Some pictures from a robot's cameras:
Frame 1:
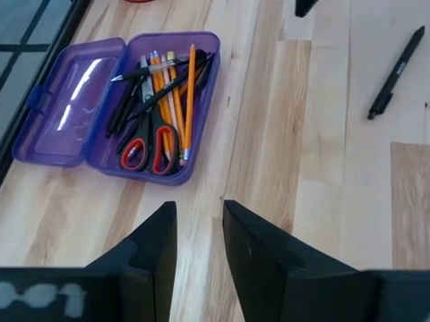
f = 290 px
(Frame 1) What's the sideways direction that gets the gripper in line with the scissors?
Left
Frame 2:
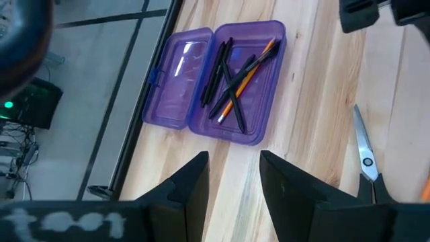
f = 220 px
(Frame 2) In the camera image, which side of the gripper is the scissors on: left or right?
Right
